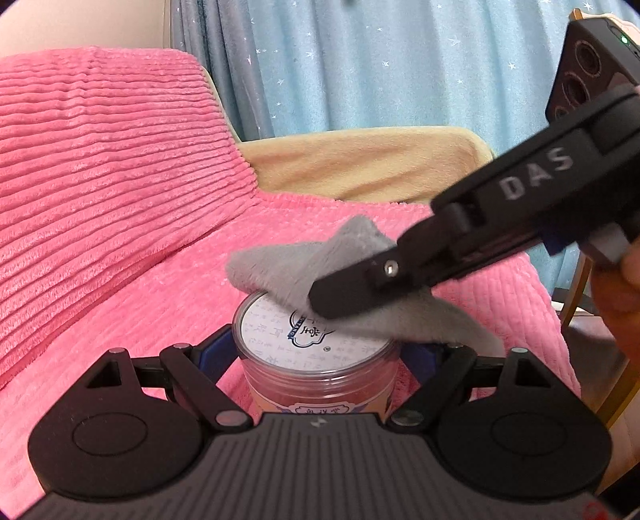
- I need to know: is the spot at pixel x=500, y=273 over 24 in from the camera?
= no
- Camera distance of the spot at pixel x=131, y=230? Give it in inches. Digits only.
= 14.9
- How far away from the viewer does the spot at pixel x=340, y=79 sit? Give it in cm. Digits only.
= 69.0
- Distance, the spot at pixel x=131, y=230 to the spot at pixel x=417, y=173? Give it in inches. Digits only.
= 21.0
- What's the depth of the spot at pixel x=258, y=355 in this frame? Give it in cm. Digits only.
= 11.2
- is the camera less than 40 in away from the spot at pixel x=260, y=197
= yes
